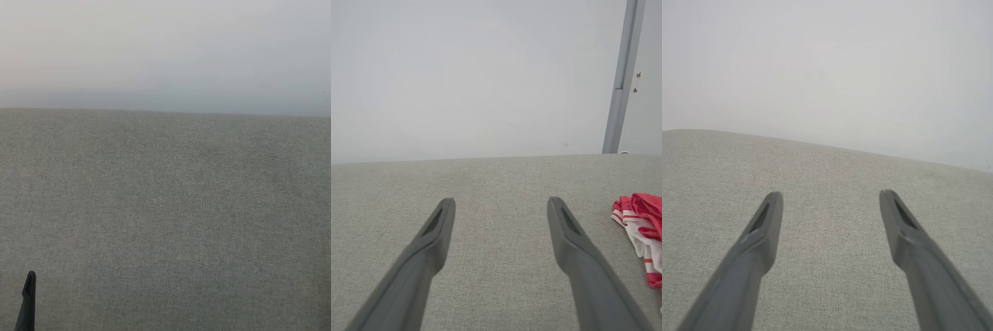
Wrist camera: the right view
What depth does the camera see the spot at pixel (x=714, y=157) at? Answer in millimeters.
Estimated at 421 mm.
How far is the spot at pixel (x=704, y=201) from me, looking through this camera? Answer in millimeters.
Depth: 317 mm.
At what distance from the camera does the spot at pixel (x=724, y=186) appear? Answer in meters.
Estimated at 0.350 m.
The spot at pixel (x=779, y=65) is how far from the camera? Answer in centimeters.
Around 62.7 cm.
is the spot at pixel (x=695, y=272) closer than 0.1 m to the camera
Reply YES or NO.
NO
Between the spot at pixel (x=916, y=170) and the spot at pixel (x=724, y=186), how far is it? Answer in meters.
Best guess: 0.350 m.
